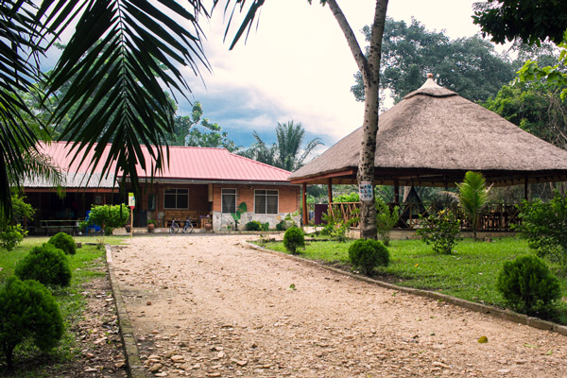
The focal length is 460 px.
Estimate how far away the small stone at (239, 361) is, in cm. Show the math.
Edges: (231, 360), (247, 362)
True size ≈ 15.3 cm
Size in pixels = √((247 − 231)² + (362 − 360)²) = 16 px
Distance from the camera = focal length × true size / size in pixels = 460 × 15.3 / 16 = 439.9 cm
